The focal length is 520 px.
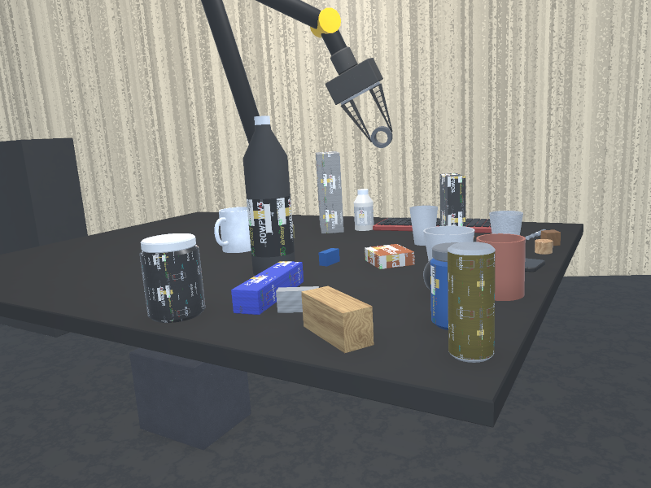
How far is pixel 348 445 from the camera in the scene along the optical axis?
2057 millimetres

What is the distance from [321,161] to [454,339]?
884 millimetres

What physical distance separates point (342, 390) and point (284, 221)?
476 mm

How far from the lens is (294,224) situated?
5.378ft

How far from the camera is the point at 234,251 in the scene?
126.9cm

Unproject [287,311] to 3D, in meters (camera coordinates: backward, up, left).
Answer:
(-0.815, -0.105, 0.059)

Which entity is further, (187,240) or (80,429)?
(80,429)

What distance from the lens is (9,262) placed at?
51.90 inches

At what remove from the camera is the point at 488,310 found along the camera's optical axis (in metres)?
0.591

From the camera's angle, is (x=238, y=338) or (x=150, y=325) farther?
(x=150, y=325)

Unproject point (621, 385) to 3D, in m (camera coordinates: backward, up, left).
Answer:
(-2.395, -0.649, -1.360)

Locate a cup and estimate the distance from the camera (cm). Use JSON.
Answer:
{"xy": [422, 221], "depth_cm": 121.0}

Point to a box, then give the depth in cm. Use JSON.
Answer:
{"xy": [389, 256], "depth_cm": 103.8}

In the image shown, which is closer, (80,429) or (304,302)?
(304,302)

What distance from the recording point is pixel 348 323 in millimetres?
648

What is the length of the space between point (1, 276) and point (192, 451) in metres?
1.194

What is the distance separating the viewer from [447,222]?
109.8 centimetres

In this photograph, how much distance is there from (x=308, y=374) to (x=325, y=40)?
0.833m

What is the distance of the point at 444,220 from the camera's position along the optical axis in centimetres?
113.3

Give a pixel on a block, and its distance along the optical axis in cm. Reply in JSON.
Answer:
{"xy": [338, 318], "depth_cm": 65.4}

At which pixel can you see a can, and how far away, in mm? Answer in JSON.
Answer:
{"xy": [471, 301], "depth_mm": 586}
